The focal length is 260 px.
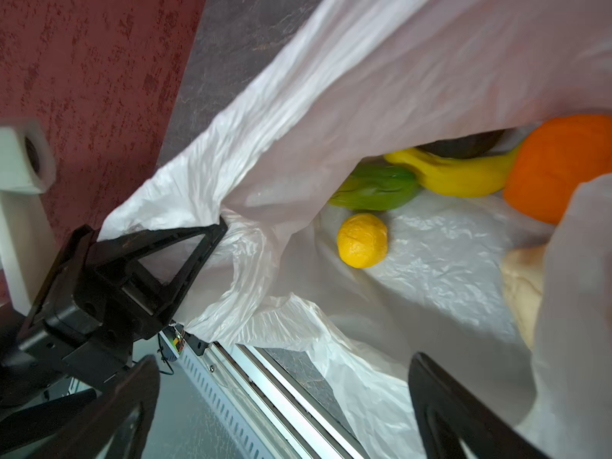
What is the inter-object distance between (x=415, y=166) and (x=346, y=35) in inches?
8.33

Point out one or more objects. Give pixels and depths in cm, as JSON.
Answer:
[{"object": "lemon", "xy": [361, 241], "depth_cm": 26.9}, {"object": "banana", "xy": [453, 178], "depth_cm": 24.9}]

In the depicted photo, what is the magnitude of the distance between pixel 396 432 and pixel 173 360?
0.409 meters

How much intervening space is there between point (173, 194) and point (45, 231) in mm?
111

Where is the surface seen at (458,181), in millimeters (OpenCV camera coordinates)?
(136, -41, 249)

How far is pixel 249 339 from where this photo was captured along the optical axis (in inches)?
8.75

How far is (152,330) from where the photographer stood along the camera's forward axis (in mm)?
163

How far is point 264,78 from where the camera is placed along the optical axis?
79 mm

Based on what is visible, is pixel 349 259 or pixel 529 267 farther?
pixel 349 259

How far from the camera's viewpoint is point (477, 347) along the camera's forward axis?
0.245 meters

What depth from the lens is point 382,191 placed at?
0.259 m

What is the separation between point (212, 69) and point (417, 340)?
552mm

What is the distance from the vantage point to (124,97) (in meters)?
0.528

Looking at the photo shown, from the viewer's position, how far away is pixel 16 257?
0.402ft

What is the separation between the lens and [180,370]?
44.4 cm

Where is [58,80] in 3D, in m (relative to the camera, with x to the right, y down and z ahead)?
(-0.468, -0.263, 0.434)

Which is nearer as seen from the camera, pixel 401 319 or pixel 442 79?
pixel 442 79
